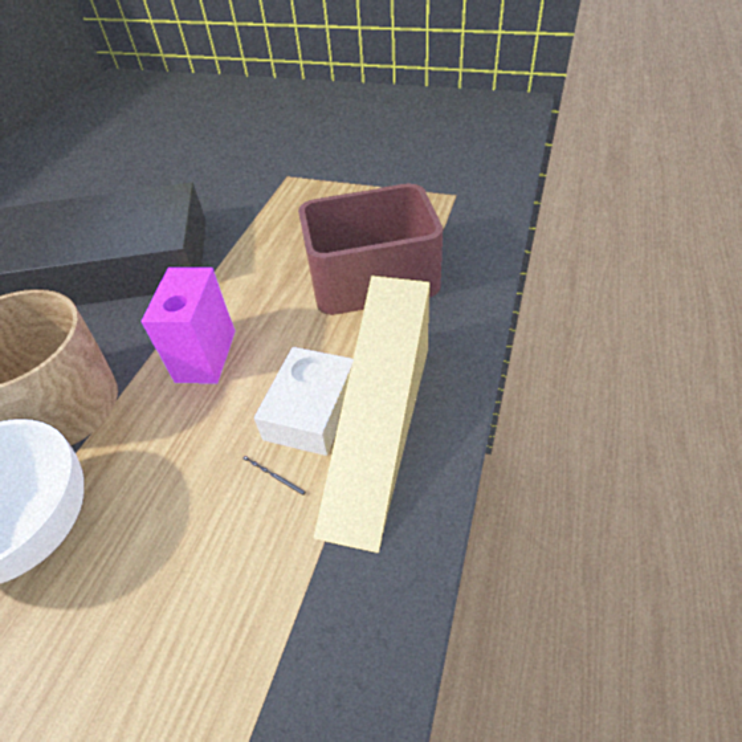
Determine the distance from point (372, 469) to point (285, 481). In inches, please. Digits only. 2.5
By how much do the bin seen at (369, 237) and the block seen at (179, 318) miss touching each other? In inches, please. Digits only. 3.0
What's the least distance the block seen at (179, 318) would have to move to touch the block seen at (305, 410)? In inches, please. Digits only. 2.4
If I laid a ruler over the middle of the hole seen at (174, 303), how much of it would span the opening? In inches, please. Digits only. 0.7
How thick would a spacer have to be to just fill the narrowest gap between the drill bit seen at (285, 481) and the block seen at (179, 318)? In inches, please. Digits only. 3.1
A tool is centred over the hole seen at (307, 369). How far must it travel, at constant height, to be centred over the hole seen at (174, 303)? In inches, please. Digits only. 4.0
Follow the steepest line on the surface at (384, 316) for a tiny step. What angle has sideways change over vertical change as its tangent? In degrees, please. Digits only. 67
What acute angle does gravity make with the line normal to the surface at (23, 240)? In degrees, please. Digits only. 0
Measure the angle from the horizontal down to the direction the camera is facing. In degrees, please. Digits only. 49
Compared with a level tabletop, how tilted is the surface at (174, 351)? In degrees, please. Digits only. 90
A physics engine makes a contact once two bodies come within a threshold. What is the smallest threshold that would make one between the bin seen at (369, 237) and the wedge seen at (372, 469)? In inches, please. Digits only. 1.8
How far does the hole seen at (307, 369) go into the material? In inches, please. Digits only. 0.3
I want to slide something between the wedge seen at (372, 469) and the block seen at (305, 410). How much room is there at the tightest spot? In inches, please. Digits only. 0.2
